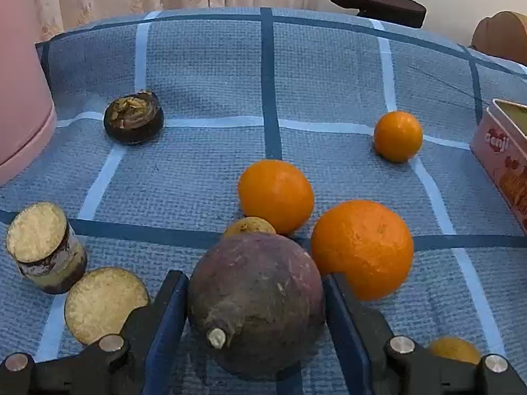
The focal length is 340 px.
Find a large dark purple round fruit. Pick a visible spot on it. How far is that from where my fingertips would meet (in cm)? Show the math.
Where the fingertips would meet: at (252, 281), depth ~ 13.1 cm
Large dark purple round fruit: at (254, 300), depth ~ 9.3 cm
Forward = object depth - fingertip depth = 9.3 - 13.1 = -3.8 cm
Right of the fingertips ~ 0.1 cm
Down from the fingertips ~ -0.4 cm
Distance = sqrt(forward**2 + right**2 + down**2) = sqrt((-3.8)**2 + 0.1**2 + (-0.4)**2) = 3.8 cm
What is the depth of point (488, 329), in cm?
12.7
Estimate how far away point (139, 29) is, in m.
0.25
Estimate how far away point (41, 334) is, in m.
0.12
